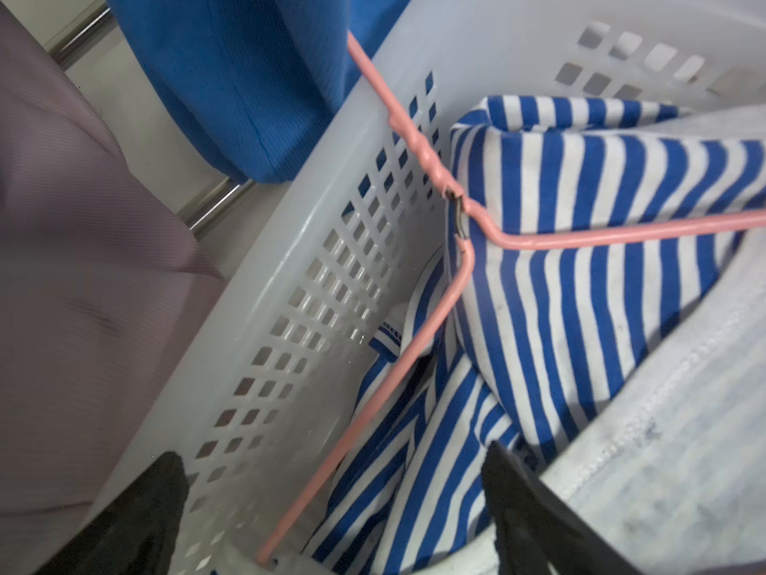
[request] The white basket at (275, 265) is the target. How far do I shift sideways and vertically to align? Use a full sentence.
[reply] To aim the arm at the white basket at (275, 265), jog it 19 mm to the left and 41 mm up.
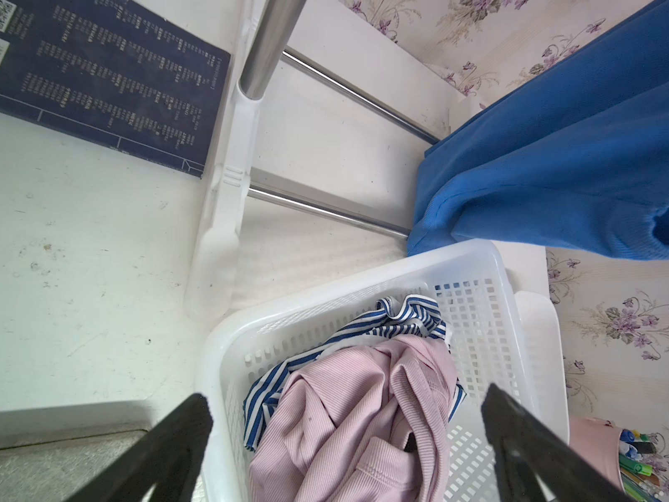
[request] The dark blue book at (82, 83) is the target. How far do I shift sideways and vertically to align? Use a full sentence.
[reply] To aim the arm at the dark blue book at (82, 83), jog it 220 mm to the left and 97 mm up.
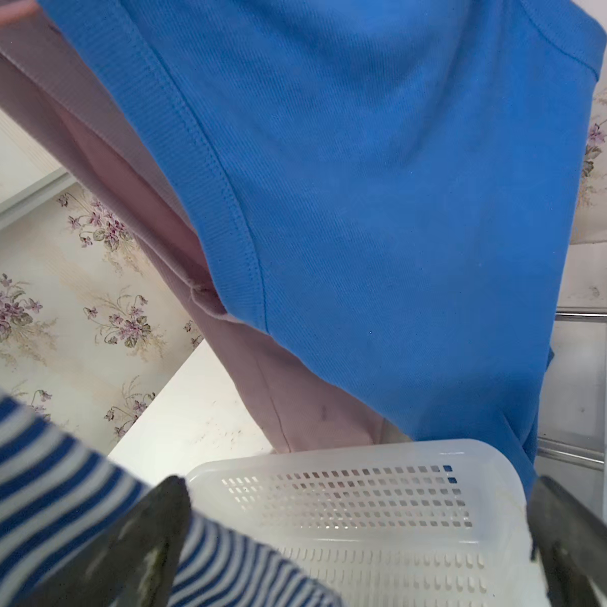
[request] The white perforated basket at (353, 500) is the target. How far do I shift sideways and vertically to align? Use a full sentence.
[reply] To aim the arm at the white perforated basket at (353, 500), jog it 2 mm to the left and 219 mm down.
